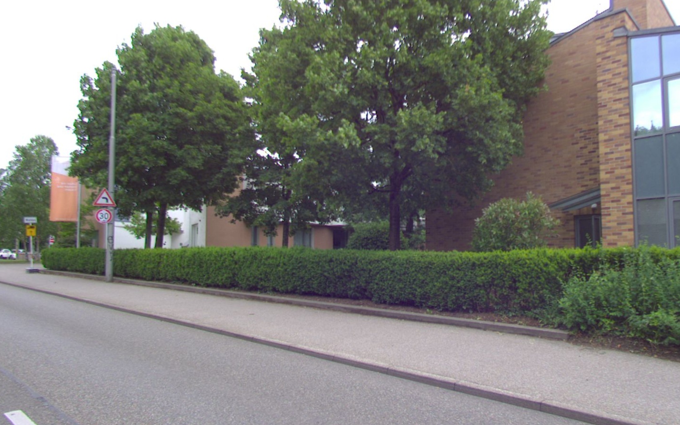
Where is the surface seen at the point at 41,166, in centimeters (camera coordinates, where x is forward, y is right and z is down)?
(4604, -2720, -402)

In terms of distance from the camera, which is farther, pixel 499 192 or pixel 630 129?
pixel 499 192

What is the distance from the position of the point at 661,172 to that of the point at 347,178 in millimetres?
7791

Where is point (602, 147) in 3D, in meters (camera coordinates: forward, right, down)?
(12.13, 6.96, -1.70)

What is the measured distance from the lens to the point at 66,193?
31069mm

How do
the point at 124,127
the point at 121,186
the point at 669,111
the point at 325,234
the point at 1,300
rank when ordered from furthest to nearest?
the point at 325,234 > the point at 121,186 > the point at 124,127 > the point at 1,300 > the point at 669,111

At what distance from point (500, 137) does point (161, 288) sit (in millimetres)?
12676

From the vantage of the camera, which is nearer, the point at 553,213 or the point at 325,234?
the point at 553,213

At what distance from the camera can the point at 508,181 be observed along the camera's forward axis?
52.5ft

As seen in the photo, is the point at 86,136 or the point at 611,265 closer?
the point at 611,265

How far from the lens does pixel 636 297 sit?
670 cm

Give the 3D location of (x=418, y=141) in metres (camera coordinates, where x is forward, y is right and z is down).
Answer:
(11.13, 1.87, -1.62)

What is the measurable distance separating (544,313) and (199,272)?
11.5m

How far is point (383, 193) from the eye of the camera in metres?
14.5

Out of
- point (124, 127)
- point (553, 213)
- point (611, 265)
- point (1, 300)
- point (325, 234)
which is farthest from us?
point (325, 234)

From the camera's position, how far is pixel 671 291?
6664 mm

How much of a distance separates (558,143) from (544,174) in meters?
1.02

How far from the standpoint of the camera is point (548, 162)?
1502 centimetres

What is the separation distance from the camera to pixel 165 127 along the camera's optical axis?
71.0 ft

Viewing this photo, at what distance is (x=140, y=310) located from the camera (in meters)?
11.9

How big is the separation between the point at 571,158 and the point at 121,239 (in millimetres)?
38806

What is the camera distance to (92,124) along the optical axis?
22.3 m

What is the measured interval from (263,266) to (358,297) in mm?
3546
